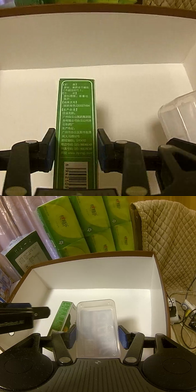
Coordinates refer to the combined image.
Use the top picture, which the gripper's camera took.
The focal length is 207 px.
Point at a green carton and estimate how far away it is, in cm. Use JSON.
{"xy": [77, 126], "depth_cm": 14.3}
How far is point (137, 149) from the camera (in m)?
0.092
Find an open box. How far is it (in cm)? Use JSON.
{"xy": [82, 14], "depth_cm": 22.9}
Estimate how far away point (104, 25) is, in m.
0.245
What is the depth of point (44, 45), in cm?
26.9
